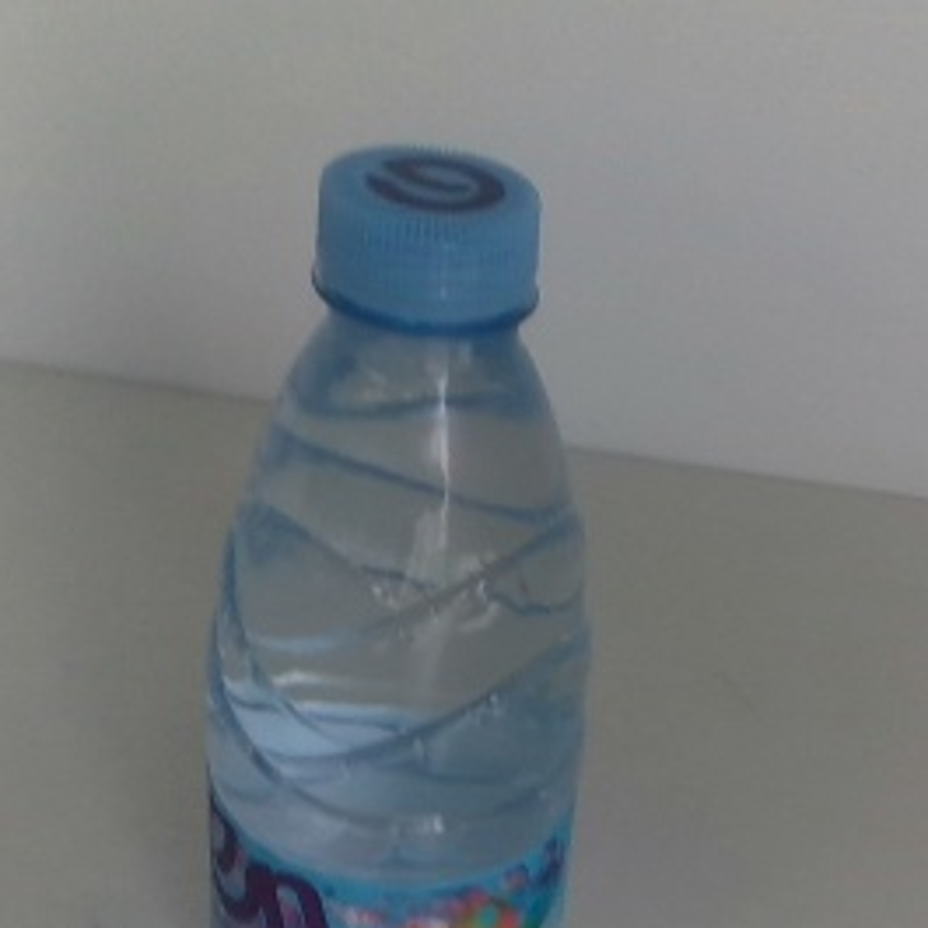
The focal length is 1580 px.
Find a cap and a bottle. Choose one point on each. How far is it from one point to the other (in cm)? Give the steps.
Cap: pixel (428, 211), depth: about 21.4 cm
Bottle: pixel (397, 660), depth: about 24.2 cm
Offset in the image plane: about 6.1 cm
Depth offset = 24.2 - 21.4 = 2.8 cm
Distance = sqrt(offset in the image plane^2 + depth offset^2) = sqrt(6.1^2 + 2.8^2) = 6.7 cm
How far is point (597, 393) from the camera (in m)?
0.497
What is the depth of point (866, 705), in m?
0.415
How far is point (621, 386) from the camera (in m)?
0.496
